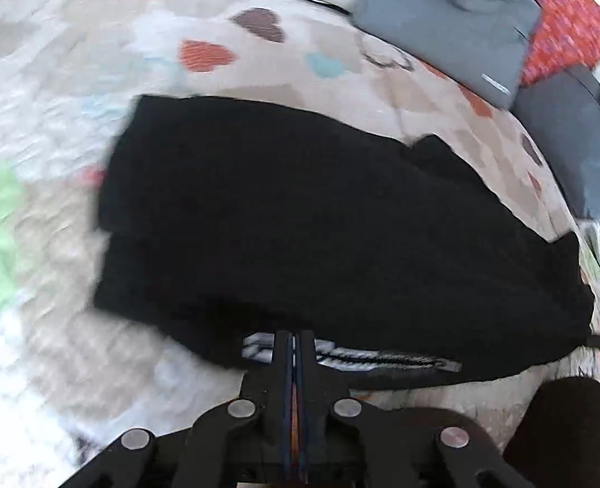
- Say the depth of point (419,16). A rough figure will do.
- 457 mm
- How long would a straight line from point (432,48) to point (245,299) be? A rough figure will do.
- 554 mm
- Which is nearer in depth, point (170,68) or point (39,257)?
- Point (39,257)
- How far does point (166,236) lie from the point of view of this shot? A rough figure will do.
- 170 mm
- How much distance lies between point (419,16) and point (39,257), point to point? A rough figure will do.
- 607 mm
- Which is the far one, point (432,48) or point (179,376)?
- Point (432,48)
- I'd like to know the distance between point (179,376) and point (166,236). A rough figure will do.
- 74 mm
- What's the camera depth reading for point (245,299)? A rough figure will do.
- 167 mm
